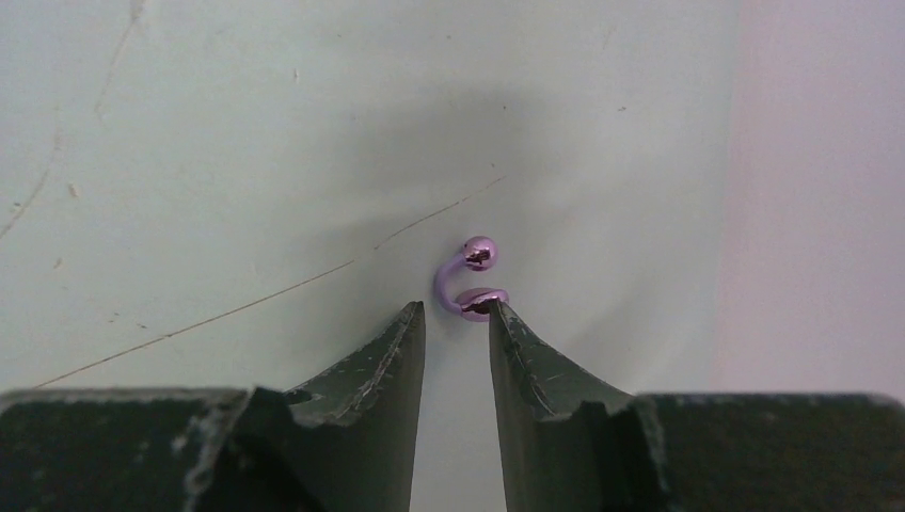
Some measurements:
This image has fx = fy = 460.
How far must the end effector move forward until its tips are level with the purple earbud at pixel (479, 253)?
A) 1.4cm
B) 2.5cm

B

Give the horizontal offset in the image from the fingertips to the purple earbud at pixel (479, 253). Use centimetres.

0.9cm right.

